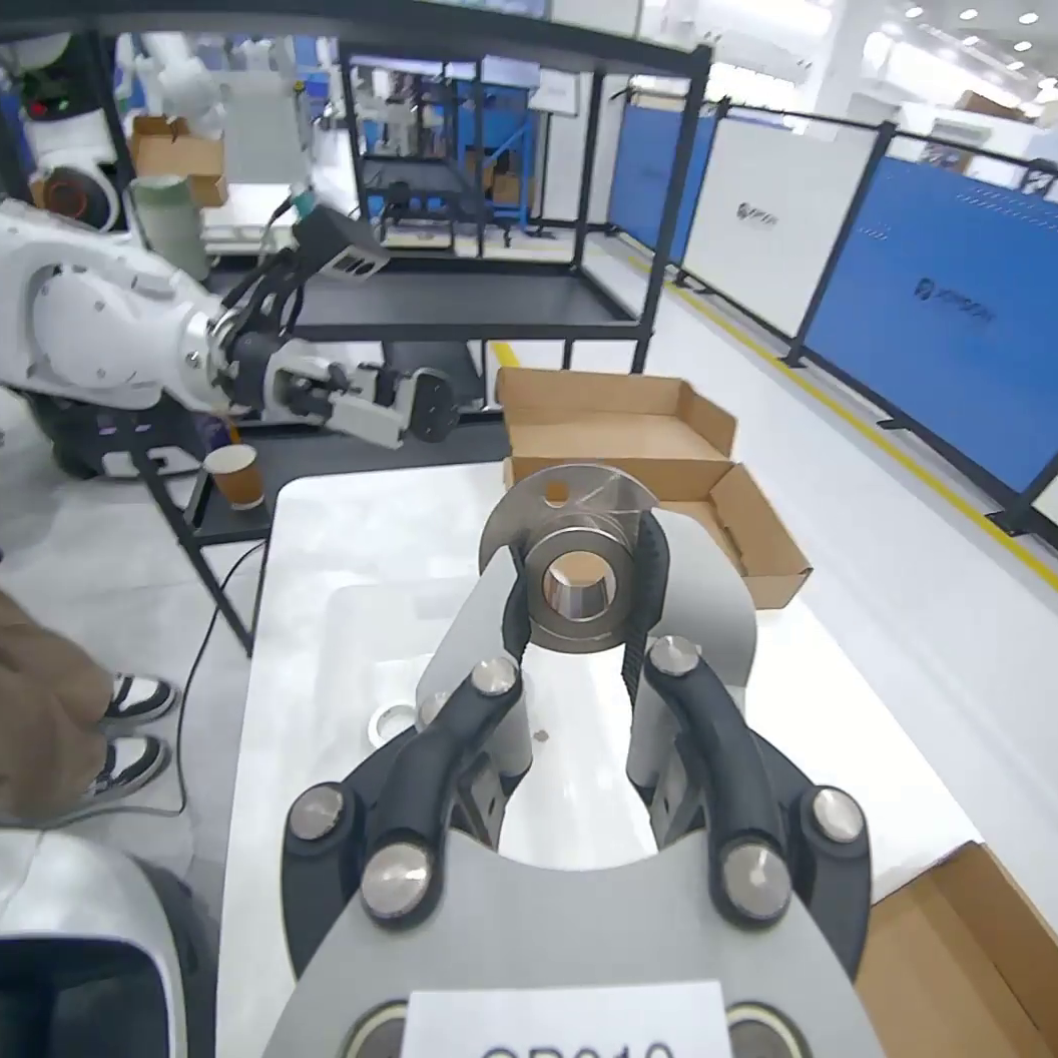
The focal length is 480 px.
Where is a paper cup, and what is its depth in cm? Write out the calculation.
Location: (237, 476)
Endpoints: (226, 445), (244, 510)
Size in pixels = sqrt((244 - 226)^2 + (510 - 445)^2) = 67 px
Actual size: about 12.4 cm
Distance from the camera = focal length * actual size / size in pixels = 480 * 12.4 / 67 = 88.8 cm
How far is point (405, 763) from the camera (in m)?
0.07
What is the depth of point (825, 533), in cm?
161.2
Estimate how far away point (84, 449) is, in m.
1.26
